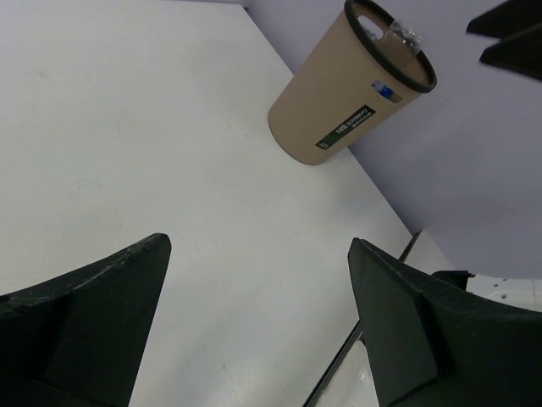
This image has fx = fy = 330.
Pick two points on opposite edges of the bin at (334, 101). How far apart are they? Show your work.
True span ≈ 27.6 cm
Edges: (277, 140), (393, 41)
Span in pixels = √((393 − 277)² + (140 − 41)²) = 153 px
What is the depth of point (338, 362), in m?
0.49
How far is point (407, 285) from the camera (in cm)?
9.0
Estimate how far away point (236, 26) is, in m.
0.76
